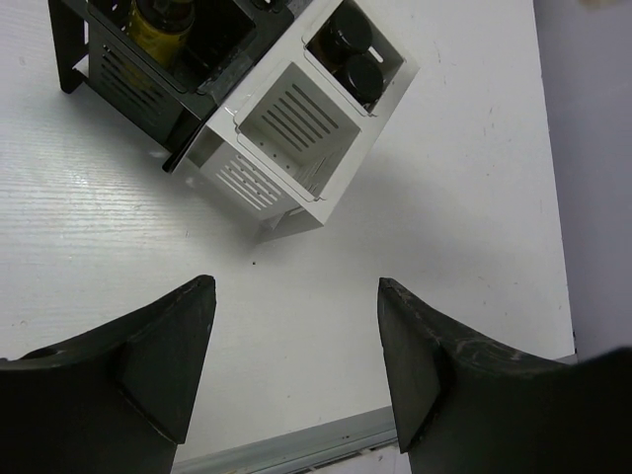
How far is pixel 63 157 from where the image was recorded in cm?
31.9

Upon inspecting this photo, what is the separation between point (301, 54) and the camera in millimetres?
290

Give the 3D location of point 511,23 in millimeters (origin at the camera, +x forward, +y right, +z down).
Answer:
(677, 358, -384)

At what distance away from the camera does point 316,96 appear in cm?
30.5

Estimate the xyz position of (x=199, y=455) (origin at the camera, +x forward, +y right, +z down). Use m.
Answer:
(0.345, -0.098, 0.193)

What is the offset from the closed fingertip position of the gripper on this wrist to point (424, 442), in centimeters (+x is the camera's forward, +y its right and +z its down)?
(-6.1, 3.2, 3.0)

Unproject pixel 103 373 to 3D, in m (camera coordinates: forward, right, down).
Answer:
(0.071, -0.038, 0.024)

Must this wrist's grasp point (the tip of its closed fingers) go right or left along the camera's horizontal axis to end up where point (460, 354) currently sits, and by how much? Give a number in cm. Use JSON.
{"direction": "right", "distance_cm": 3.5}

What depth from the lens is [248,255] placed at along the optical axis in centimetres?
38.9

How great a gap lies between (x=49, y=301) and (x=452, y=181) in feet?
1.634

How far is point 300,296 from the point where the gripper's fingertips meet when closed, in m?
0.267

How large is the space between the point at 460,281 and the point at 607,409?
533 millimetres

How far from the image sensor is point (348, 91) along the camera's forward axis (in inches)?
12.34

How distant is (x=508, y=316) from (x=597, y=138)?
379 millimetres

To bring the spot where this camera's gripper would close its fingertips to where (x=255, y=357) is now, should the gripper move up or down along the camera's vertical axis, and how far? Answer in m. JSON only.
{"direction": "down", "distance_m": 0.099}

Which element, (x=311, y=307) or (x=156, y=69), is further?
(x=311, y=307)

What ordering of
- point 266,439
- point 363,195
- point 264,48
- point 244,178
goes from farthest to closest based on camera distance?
point 363,195
point 266,439
point 244,178
point 264,48

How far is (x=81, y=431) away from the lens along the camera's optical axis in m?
0.065

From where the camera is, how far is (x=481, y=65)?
619 mm

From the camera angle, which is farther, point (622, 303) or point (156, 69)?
point (622, 303)

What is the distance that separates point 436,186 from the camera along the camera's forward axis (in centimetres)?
53.5

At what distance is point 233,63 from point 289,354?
0.904ft

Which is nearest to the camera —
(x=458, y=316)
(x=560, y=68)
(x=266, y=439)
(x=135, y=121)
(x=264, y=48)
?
(x=264, y=48)

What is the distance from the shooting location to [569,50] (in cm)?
72.5

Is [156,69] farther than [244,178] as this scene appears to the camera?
No

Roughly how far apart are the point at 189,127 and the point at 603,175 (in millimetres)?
724

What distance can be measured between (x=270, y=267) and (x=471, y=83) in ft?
1.469
